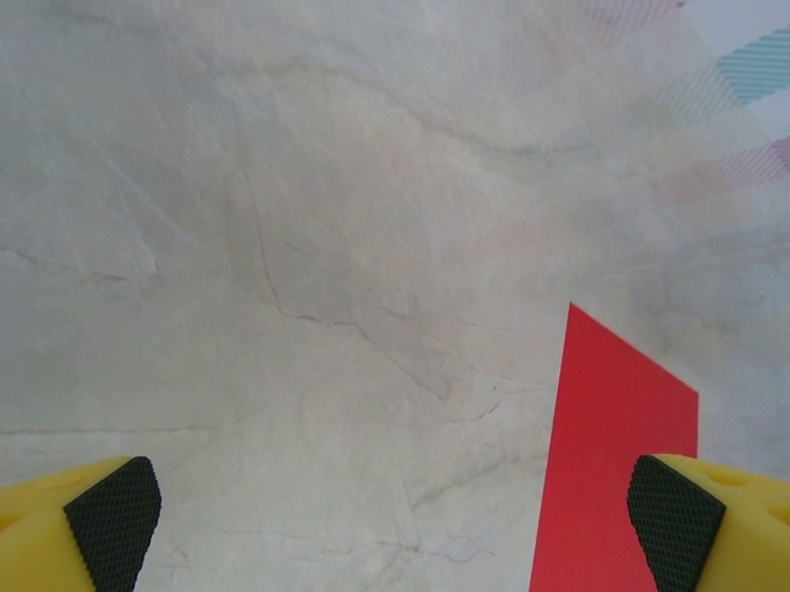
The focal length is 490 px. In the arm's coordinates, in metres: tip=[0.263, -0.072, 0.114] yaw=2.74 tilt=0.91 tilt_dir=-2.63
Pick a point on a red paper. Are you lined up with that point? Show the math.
Red paper: at (621, 410)
Going straight down, the gripper lands at: (215, 447)
Offset right in the image ≈ 0.271 m
Offset up in the image ≈ 0.009 m
Image right, in the arm's axes = (cos(yaw), sin(yaw)) = (cos(2.74), sin(2.74)) = (-0.920, 0.391)
Image up, in the arm's axes = (-sin(yaw), cos(yaw)) = (-0.391, -0.920)
Move = offset right · image right + offset up · image up = 0.271 · (-0.920, 0.391) + 0.009 · (-0.391, -0.920) = (-0.253, 0.098) m
Target = tip + move = (0.263, -0.072) + (-0.253, 0.098) = (0.010, 0.026) m
Distance to move = √((-0.253)² + 0.098²) = 0.271 m
Lined up (within 0.02 m)? 0.271 ≥ 0.02, so no
